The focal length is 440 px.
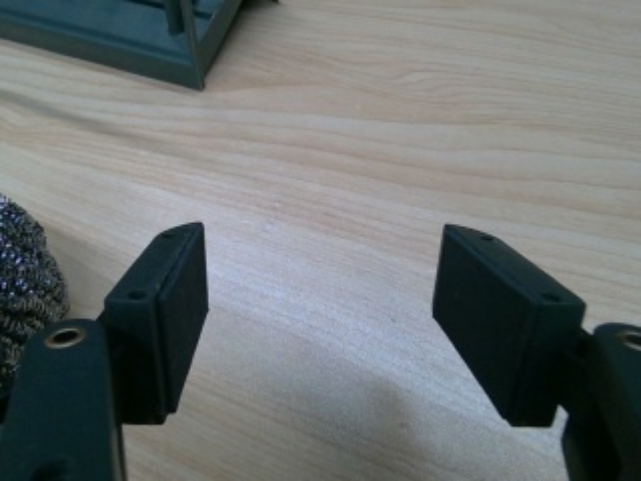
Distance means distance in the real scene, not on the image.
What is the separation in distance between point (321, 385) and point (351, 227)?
5.8 cm

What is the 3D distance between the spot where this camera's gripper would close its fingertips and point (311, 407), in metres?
0.039

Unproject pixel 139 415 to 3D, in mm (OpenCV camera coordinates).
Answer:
(-31, 30, 72)

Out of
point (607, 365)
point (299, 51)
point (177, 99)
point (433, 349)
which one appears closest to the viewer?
point (607, 365)

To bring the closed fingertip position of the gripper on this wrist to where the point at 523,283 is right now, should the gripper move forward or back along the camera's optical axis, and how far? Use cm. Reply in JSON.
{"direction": "back", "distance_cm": 3.4}

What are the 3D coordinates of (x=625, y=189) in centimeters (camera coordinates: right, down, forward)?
(11.6, -1.9, 17.4)

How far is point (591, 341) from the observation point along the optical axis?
0.073 meters

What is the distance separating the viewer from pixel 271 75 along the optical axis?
21.0cm

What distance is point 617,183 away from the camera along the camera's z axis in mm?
176

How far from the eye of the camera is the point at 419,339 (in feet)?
0.441

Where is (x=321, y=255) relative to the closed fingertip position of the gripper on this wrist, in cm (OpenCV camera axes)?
(0.0, -0.3, 3.8)

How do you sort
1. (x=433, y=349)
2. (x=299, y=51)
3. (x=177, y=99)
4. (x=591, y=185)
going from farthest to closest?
1. (x=299, y=51)
2. (x=177, y=99)
3. (x=591, y=185)
4. (x=433, y=349)

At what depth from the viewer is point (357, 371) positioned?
12.8 cm

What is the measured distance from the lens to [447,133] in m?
0.189

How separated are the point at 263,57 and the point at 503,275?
0.180 metres

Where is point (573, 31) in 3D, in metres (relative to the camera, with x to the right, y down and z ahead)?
(0.134, -0.111, 0.241)

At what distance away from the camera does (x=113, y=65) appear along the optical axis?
0.208 m

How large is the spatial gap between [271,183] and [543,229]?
10.1 cm

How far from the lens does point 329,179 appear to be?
17.1 centimetres

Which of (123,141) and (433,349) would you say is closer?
(433,349)

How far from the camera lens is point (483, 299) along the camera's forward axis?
88 mm

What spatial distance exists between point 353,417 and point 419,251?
0.200 ft

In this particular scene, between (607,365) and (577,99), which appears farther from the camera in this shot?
(577,99)

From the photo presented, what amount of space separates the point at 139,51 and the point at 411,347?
176mm

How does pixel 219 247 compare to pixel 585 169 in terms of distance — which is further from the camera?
pixel 585 169

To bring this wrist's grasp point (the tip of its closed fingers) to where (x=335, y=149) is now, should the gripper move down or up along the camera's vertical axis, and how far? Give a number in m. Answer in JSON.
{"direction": "up", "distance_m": 0.046}

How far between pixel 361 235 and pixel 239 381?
65 millimetres
